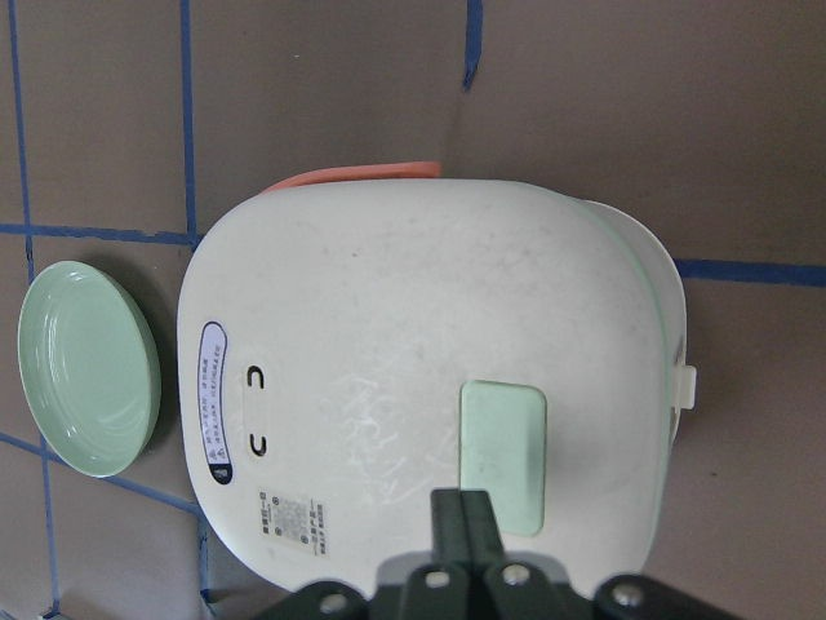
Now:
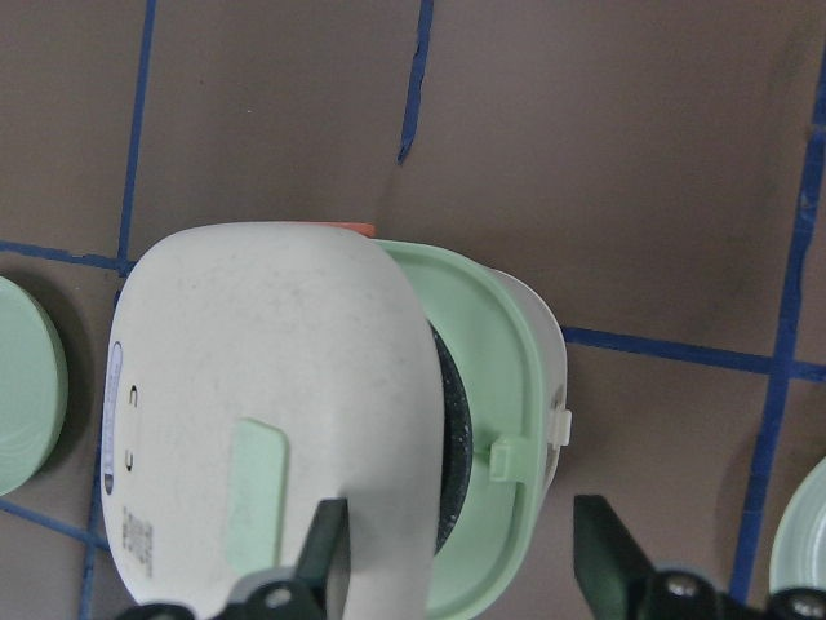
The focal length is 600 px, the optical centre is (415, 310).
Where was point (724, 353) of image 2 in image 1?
out of view
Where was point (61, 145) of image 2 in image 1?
[119, 123]
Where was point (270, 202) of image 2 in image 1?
[330, 154]
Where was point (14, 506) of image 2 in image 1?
[129, 483]
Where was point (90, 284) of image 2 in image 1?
[167, 263]
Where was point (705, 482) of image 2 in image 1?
out of view
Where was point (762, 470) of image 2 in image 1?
out of view
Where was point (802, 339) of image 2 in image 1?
out of view
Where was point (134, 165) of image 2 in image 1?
[190, 134]
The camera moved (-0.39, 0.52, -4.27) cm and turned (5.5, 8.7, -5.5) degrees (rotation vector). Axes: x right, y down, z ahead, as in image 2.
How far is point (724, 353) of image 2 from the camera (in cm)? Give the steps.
Same point in image 1: out of view, so can't triangulate
Depth: about 34.8 cm
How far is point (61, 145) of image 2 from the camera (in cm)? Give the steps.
Same point in image 1: (119, 123)
Lens distortion: small
Without the rotation = (119, 123) rotated by (-5.5, -8.7, 5.5) degrees = (25, 137)
Disparity in x = 25 - 61 = -36 px
Pixels from centre = 25 - 415 = -390 px
Depth = (focal length * move right - pixels from centre * move ahead) / disparity = (600 * (-0.39) - (-390) * (-4.27)) / (-36) = (-234 - 1665.3) / (-36) = -1899.3 / (-36) = 52.8 cm
